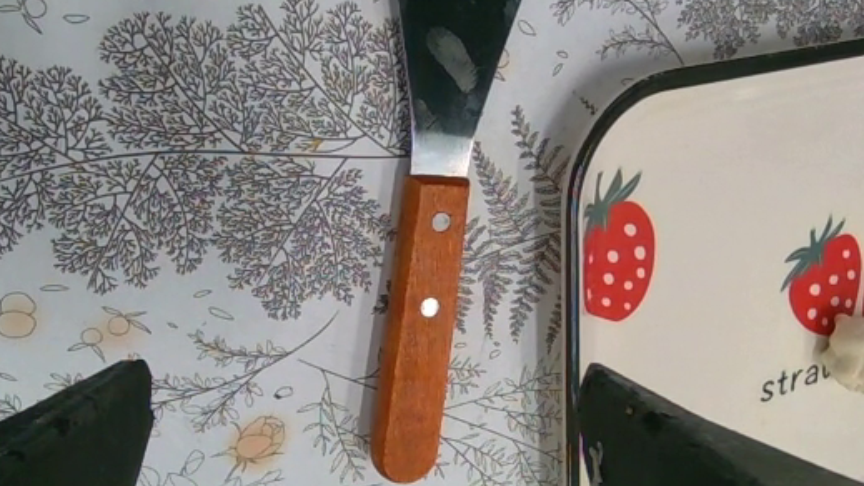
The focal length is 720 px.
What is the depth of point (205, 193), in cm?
22.8
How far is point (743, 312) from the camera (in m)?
0.327
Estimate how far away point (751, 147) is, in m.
0.298
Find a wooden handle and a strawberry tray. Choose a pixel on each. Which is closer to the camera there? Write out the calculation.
Wooden handle: pixel (415, 357), depth ≈ 25.6 cm
Strawberry tray: pixel (813, 185), depth ≈ 31.8 cm
Comparison: 25.6 < 31.8
Answer: wooden handle
